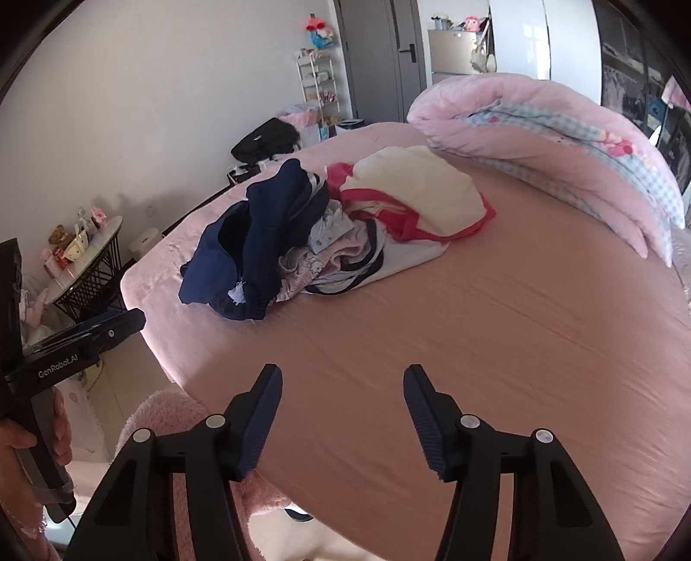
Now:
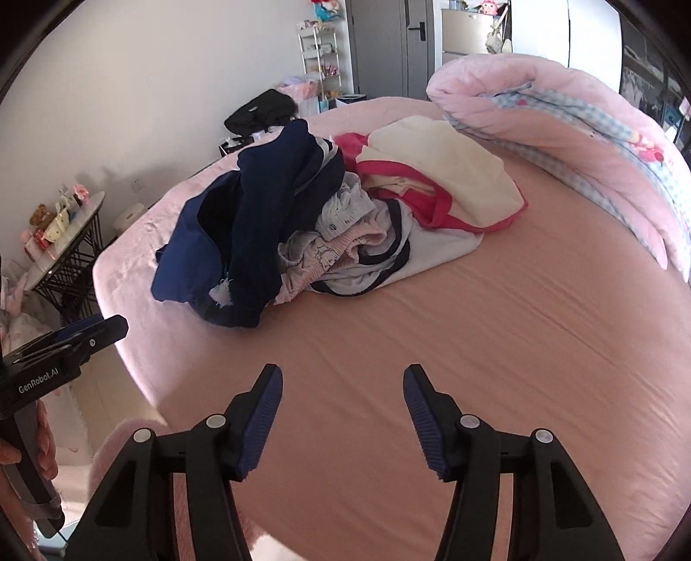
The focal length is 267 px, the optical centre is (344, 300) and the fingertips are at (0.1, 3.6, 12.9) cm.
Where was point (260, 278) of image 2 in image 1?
[264, 283]
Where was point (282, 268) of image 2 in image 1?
[282, 275]
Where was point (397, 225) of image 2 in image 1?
[373, 239]
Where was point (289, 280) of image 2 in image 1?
[287, 284]
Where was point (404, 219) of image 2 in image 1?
[379, 234]
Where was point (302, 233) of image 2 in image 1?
[297, 248]
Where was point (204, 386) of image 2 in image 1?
[222, 366]
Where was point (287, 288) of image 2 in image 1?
[286, 289]
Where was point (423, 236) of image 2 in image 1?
[394, 246]
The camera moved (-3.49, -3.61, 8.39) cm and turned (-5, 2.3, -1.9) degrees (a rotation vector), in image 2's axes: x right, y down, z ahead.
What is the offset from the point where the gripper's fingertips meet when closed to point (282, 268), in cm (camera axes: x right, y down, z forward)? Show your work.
Same point in image 1: (282, 275)
Lens distortion: small
Corrected for the turn = (282, 275) rotated by (5, -2.3, 1.9) degrees = (271, 249)
Parallax in y = 249 - 268 = -19 px
Pixels from centre = 249 - 300 = -51 px
Depth = (focal length * move down - pixels from centre * move ahead) / parallax = (267 * (-3.61) - (-51) * 8.39) / (-19) = (-963.87 - (-427.89)) / (-19) = -535.98 / (-19) = 28.2 cm
Right of the camera ~ -6.7 cm
Down from the camera ~ -3.5 cm
Offset = (right, down, depth) - fingertips = (-6.7, -3.5, 28.2) - (0.1, 3.6, 12.9) = (-6.8, -7.1, 15.3) cm
Between the fingers? no
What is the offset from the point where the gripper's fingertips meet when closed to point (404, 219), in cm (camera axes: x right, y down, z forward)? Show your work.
Same point in image 1: (379, 234)
Lens distortion: too large to triangulate
Depth ~ 33.8 cm
Right of the camera ~ 7.9 cm
Down from the camera ~ -10.8 cm
Offset = (right, down, depth) - fingertips = (7.9, -10.8, 33.8) - (0.1, 3.6, 12.9) = (7.8, -14.4, 20.9) cm
Between the fingers? no
